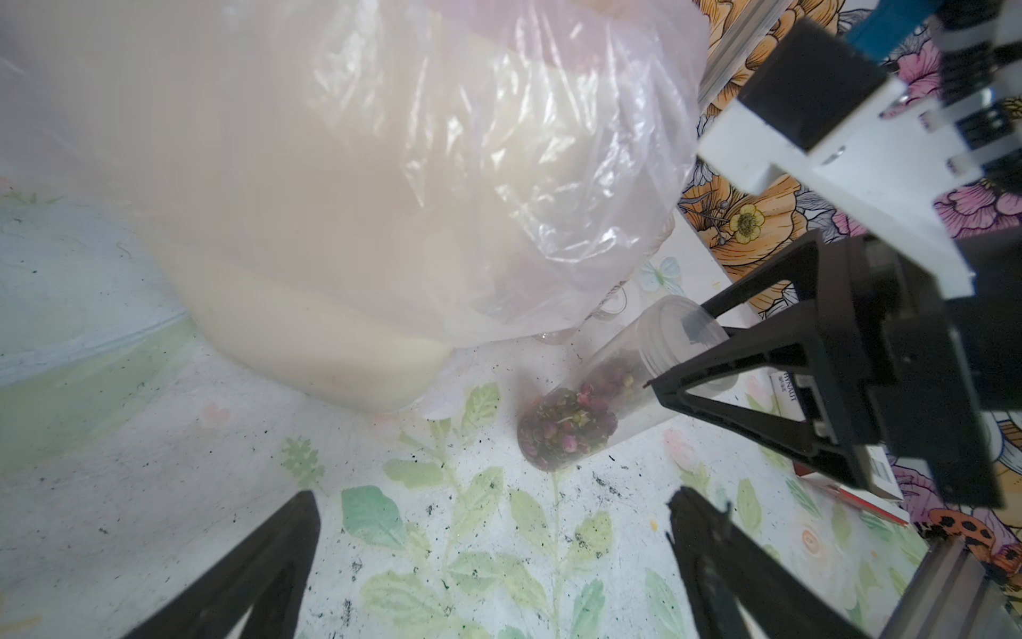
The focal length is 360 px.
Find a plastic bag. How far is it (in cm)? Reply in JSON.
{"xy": [434, 161], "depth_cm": 8.5}
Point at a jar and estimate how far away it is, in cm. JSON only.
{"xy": [604, 404], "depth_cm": 24.1}
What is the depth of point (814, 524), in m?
0.393
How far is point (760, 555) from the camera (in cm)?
6.7
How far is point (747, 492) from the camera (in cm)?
38.2
